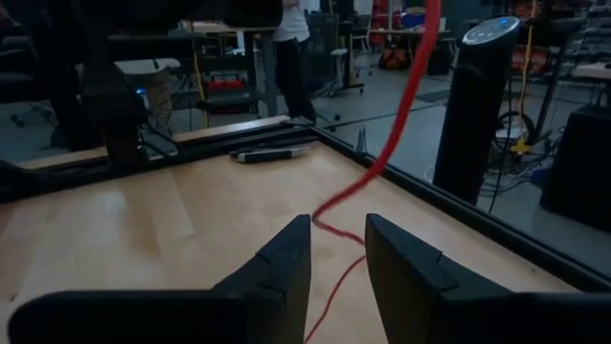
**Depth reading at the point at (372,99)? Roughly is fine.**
approx. 4.10 m

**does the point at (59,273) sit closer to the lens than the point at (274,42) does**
yes

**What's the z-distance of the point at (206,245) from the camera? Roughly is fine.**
approx. 0.37 m

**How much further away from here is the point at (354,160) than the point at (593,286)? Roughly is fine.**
approx. 0.28 m

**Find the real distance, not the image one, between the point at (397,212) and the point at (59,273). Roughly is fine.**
approx. 0.40 m

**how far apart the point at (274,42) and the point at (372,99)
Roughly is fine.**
approx. 2.07 m

